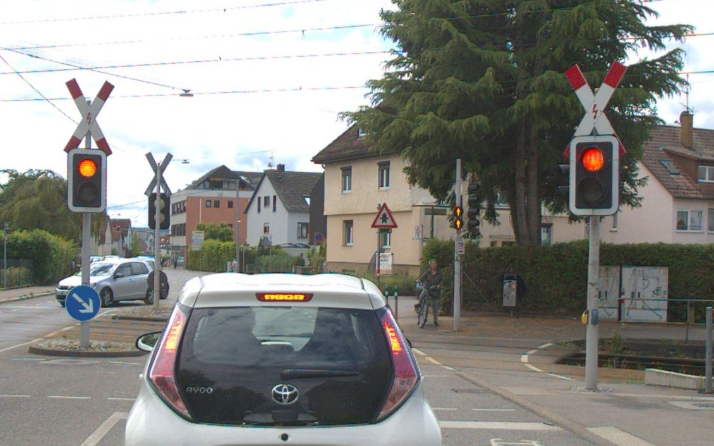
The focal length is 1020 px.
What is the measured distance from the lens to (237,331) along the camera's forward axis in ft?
16.8

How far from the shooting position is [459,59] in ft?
85.2

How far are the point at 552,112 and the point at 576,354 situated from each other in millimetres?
6384

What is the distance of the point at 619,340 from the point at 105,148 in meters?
12.6

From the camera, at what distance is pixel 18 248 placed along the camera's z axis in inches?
2079

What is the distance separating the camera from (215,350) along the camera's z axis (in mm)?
4991

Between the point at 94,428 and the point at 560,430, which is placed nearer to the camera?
the point at 94,428

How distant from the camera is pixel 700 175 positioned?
61291mm

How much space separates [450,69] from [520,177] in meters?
4.30

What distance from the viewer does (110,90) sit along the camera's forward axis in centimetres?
1706

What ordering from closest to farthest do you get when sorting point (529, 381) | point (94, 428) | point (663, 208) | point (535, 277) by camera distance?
point (94, 428)
point (529, 381)
point (535, 277)
point (663, 208)

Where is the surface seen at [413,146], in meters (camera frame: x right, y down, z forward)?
(1.51, -1.98, 27.84)

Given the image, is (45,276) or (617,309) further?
(45,276)

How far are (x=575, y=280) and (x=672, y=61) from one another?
5.93 metres

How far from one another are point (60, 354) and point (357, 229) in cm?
3988

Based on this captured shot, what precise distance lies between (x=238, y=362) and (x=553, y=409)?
284 inches

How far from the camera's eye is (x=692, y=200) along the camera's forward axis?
59.9 meters

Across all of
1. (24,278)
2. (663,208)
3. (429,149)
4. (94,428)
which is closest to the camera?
(94,428)

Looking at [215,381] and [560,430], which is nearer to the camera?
[215,381]

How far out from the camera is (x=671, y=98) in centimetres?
2724

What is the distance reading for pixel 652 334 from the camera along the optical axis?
2428 cm

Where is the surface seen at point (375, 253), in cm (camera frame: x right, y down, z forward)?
(98, 150, 5393)

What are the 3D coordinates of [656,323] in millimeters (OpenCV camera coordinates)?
(7616, 2459, 26574)
